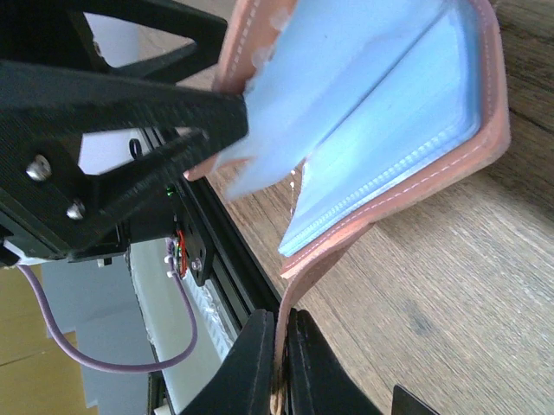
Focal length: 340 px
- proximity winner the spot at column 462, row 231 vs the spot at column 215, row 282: The spot at column 462, row 231
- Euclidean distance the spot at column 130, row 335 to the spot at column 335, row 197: 3635 millimeters
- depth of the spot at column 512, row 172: 110 millimeters
